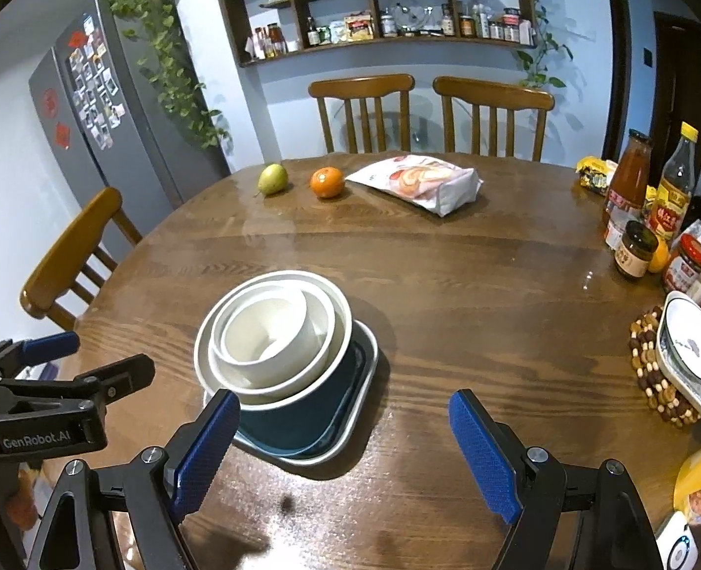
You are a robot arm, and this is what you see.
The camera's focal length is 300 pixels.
- What's the distance to the blue bowl located at (319,411) from the camera position? In cm, please. Leave out the unit.
= 21.6
- Range to pixel (376,482)? In cm, please. Leave out the unit.
= 20.2
- Work out how far pixel (407,520) is from the camera's viewpoint. In cm, please. Leave out the unit.
= 17.5
- what is distance of pixel (214,121) to the camera
In cm, please. Leave out the unit.
= 126.2
- Compute the depth difference, pixel (202,150) minus pixel (302,430). In cm, please. Leave out the unit.
= 106.3
- What is the depth value of pixel (191,160)? In cm, please. Leave out the unit.
= 122.9
- Estimate how far from the lens pixel (291,200) is. In cm, please. Leave out the unit.
= 54.6
